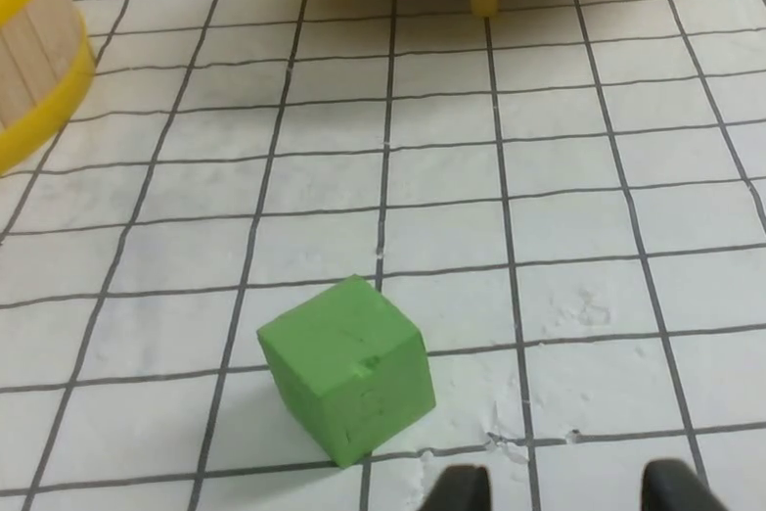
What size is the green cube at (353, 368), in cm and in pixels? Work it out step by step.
Physical size ≈ 4.3 cm
Edges: (305, 302), (398, 431)
Size in pixels = √((398 − 305)² + (431 − 302)²) = 159 px
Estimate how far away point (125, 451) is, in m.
0.25
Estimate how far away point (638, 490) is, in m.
0.23
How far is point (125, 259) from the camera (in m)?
0.31
